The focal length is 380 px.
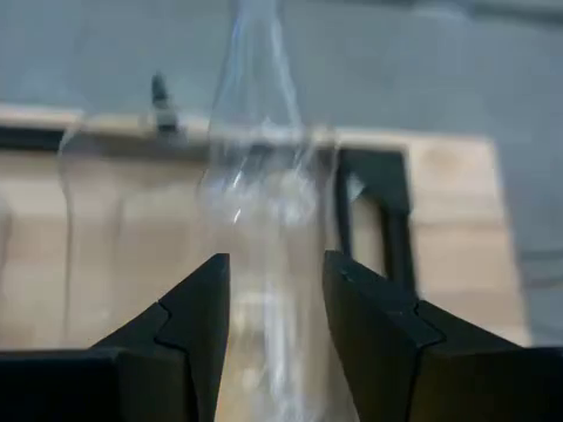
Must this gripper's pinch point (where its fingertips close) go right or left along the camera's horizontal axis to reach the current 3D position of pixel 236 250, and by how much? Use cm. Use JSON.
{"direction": "left", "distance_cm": 3.9}

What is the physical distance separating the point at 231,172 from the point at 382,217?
14.0 centimetres

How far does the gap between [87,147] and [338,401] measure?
0.958 ft

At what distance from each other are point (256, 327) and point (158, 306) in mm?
246

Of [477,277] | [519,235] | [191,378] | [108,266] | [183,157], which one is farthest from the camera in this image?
[519,235]

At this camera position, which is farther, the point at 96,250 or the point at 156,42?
the point at 156,42

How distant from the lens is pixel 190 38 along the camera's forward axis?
136.1 cm

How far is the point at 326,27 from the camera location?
1528 mm

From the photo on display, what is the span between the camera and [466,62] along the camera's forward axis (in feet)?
5.353

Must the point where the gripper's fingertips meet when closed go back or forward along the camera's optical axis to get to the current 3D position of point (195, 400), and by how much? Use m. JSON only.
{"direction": "back", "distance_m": 0.046}

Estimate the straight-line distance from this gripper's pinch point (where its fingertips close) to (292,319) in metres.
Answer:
0.217

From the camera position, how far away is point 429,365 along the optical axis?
0.061 m

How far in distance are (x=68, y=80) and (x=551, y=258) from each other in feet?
5.887

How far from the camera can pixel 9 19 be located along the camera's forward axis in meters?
1.237

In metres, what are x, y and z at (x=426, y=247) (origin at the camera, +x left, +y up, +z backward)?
(-0.129, -0.033, -0.356)

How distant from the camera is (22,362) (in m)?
0.033

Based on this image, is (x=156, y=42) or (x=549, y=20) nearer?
(x=156, y=42)

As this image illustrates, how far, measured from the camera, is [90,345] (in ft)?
0.912

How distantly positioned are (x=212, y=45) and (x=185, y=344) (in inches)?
58.11

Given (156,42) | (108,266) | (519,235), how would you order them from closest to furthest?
1. (108,266)
2. (156,42)
3. (519,235)

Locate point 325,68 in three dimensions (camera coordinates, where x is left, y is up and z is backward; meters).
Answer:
(-0.164, 0.543, -1.468)

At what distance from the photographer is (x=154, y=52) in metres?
1.314

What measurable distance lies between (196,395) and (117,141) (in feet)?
0.968

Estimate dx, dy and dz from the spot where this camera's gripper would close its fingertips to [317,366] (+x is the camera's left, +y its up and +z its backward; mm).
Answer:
(-27, -107, -200)

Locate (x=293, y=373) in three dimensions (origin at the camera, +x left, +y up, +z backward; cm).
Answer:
(-0.9, -12.8, -30.3)

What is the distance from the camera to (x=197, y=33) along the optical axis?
4.507 feet
